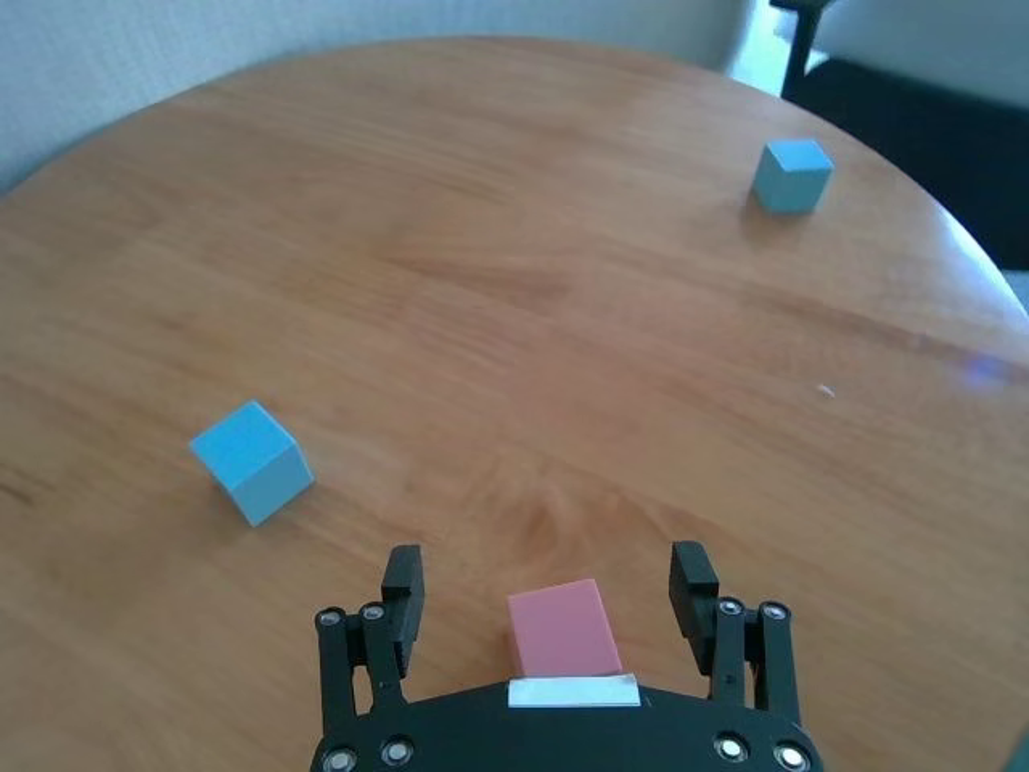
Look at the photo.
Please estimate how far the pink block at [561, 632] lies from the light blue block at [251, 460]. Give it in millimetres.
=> 130 mm
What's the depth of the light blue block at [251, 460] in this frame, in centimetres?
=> 23.7 cm
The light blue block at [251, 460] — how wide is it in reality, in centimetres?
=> 3.1 cm
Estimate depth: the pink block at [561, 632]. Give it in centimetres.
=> 19.8 cm
